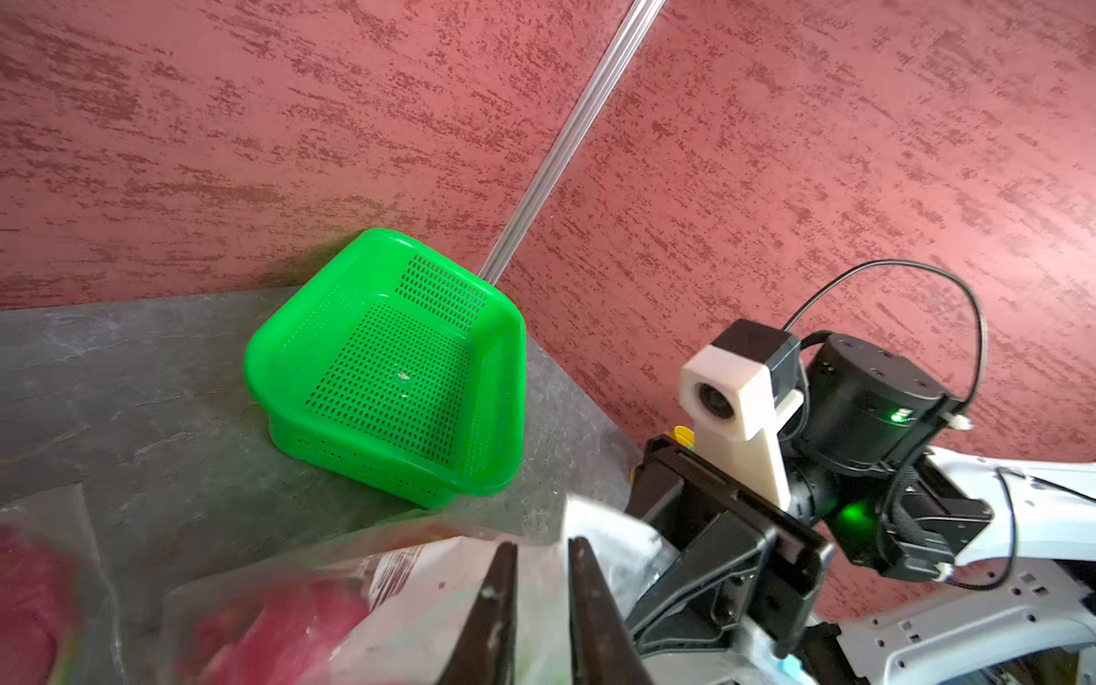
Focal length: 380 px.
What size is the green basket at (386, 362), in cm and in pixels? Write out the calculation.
True size ≈ 26.8 cm
Opposite edges: (271, 317), (523, 412)
Apparent size = sqrt((523 - 271)^2 + (412 - 317)^2) = 269 px
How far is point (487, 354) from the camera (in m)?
0.634
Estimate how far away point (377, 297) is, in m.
0.595
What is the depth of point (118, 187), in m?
0.327
